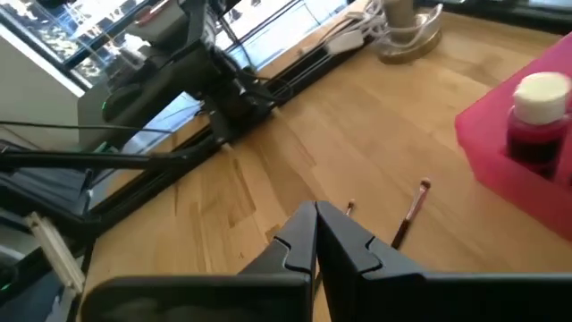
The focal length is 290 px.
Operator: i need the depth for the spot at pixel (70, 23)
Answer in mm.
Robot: The spot at pixel (70, 23) sits about 2686mm away.
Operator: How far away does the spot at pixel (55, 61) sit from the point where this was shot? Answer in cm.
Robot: The camera is 278.1cm from the spot at pixel (55, 61).
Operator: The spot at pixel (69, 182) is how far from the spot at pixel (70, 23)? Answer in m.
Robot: Best guess: 1.484m.
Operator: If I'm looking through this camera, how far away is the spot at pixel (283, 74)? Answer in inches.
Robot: Approximately 21.3in.
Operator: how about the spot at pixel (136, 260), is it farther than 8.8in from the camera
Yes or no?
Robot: yes
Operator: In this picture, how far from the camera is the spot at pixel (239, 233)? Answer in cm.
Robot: The spot at pixel (239, 233) sits about 36.8cm away.
